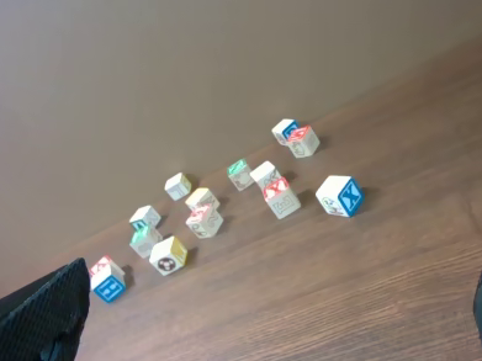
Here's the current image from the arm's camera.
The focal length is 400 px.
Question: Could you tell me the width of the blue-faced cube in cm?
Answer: 4.4

